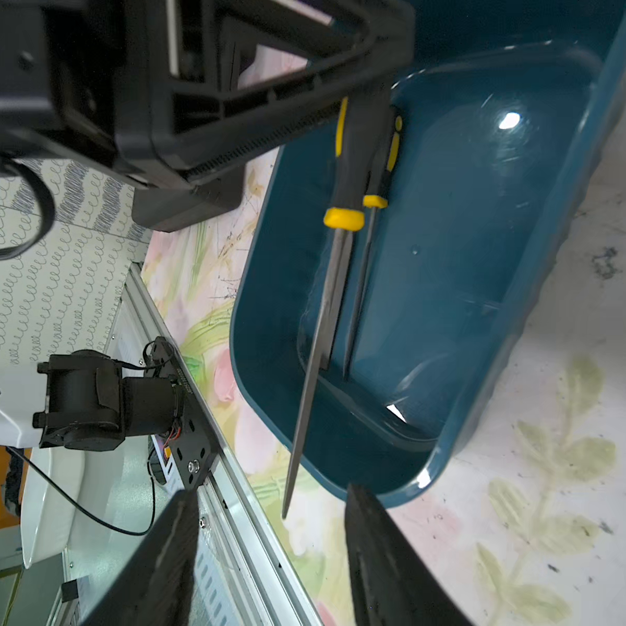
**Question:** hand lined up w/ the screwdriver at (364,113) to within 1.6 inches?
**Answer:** no

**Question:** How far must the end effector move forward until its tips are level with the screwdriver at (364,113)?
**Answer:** approximately 2.7 inches

